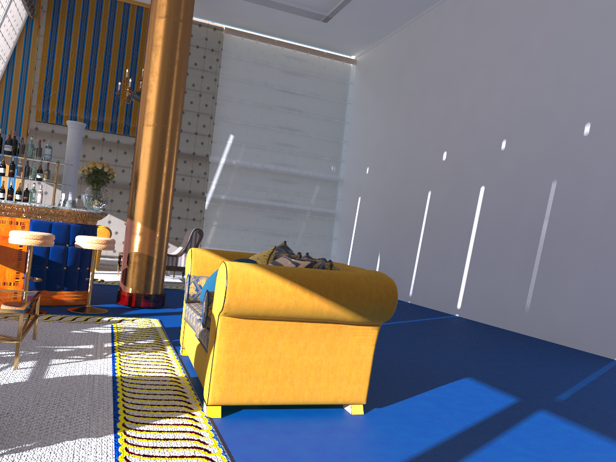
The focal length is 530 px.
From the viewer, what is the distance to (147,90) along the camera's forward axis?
6179mm

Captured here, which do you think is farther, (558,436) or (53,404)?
(558,436)

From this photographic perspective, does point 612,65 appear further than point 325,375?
Yes

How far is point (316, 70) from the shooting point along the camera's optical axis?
13.4m

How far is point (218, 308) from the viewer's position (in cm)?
276

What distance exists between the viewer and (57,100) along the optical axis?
37.1 ft

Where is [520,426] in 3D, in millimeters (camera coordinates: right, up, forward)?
(1214, -1151, 3229)

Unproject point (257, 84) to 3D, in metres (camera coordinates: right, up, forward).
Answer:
(-1.49, 3.67, 12.87)

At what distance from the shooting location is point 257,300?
8.89 ft

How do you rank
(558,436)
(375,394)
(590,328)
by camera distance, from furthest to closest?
1. (590,328)
2. (375,394)
3. (558,436)

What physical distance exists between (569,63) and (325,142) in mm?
7152

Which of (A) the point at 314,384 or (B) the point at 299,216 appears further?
(B) the point at 299,216

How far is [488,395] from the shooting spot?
389 cm

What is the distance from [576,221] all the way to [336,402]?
502 centimetres

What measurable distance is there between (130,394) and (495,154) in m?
6.92

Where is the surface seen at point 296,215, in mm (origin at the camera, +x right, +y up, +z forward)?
(-581, 525, 13336)

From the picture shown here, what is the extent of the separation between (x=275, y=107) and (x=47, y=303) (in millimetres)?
8550

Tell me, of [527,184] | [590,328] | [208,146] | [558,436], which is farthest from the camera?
[208,146]

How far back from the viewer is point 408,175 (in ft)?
35.3

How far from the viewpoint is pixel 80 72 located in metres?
11.4

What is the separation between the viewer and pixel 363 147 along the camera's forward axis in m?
12.9

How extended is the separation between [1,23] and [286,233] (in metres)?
7.18

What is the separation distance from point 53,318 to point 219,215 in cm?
774
